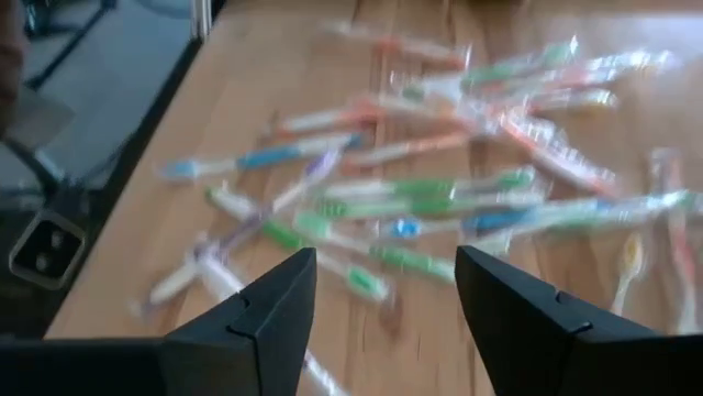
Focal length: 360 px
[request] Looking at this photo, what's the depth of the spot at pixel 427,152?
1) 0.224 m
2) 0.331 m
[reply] 2)
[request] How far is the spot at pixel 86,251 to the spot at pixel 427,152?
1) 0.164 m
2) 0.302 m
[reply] 2)
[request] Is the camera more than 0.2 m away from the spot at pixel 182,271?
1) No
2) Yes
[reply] 2)
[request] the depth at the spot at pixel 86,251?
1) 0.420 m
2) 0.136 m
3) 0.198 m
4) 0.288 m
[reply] 4)
